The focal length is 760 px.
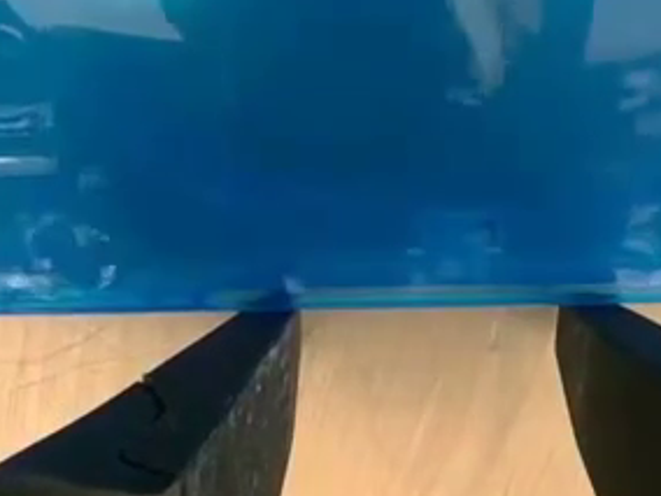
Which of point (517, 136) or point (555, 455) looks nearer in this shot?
point (517, 136)

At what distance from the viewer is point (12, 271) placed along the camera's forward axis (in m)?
0.100

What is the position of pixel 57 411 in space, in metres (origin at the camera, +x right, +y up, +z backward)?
(-0.040, -0.023, -0.112)

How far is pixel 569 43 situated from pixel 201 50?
0.045 metres

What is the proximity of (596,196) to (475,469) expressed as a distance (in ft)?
0.151

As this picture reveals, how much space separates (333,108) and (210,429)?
1.71 inches

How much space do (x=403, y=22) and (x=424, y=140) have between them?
0.015 m

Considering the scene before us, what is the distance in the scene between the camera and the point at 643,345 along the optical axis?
8.4 centimetres

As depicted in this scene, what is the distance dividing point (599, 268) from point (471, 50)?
1.39 inches

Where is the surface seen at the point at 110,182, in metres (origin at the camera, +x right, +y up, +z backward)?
(-0.028, 0.008, -0.096)

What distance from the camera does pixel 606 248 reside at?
0.332 ft

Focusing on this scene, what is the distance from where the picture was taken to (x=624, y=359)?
0.084 metres

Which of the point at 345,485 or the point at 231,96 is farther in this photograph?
the point at 345,485

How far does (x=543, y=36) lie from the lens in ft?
0.295

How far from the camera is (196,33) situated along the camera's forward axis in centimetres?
8.9

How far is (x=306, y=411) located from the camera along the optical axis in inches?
4.43

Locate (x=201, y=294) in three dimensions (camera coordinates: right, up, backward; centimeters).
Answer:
(-1.7, -0.6, -10.2)

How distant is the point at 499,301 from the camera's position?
10.4cm

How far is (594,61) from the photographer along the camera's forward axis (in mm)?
91

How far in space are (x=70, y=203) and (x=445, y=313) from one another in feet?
0.171
